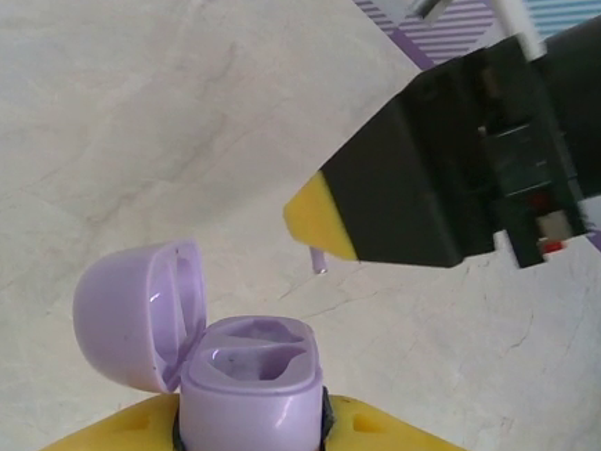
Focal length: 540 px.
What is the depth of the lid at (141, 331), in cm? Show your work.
True span ≈ 2.2 cm
Opposite edges: (132, 249), (148, 390)
Span in the image = √((148 − 132)² + (390 − 249)²) = 142 px
Depth = focal length × true span ÷ span in the image = 540 × 2.2 ÷ 142 = 8.4 cm
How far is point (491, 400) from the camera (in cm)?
37.6
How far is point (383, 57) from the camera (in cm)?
59.6
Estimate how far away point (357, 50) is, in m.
0.579
